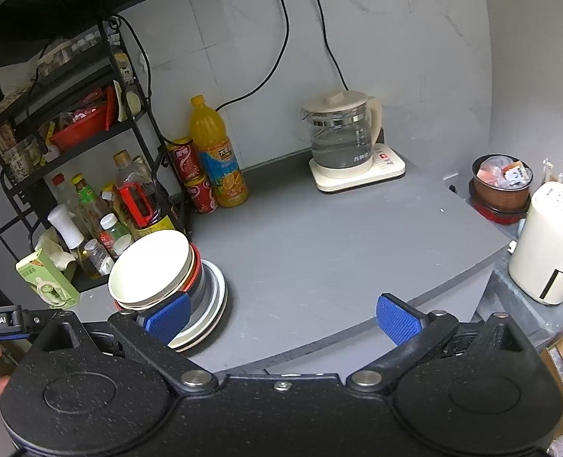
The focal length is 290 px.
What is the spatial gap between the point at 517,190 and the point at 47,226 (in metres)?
1.396

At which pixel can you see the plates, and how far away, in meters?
(212, 302), 0.433 meters

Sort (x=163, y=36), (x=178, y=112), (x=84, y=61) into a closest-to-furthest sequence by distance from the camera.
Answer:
(x=84, y=61), (x=163, y=36), (x=178, y=112)

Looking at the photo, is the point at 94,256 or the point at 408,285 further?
the point at 94,256

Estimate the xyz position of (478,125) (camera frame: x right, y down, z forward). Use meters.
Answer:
(0.757, -0.393, 0.874)

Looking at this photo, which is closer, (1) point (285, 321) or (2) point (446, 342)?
(2) point (446, 342)

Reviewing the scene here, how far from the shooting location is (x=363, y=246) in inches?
20.28

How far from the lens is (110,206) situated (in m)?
0.563

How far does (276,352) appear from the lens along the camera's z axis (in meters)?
0.397

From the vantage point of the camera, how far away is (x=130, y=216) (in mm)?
606

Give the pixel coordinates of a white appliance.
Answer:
(550,240)

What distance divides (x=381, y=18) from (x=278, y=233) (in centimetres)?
63.9

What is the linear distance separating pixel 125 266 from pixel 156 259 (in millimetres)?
68

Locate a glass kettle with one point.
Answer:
[342, 136]

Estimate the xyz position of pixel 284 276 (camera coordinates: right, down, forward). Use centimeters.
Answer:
(0.6, 8.4, 50.7)

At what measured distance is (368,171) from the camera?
65.2cm

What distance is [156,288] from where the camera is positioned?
0.366 metres

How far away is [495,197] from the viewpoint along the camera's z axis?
28.49 inches

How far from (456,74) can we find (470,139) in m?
0.277

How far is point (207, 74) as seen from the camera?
0.601 metres
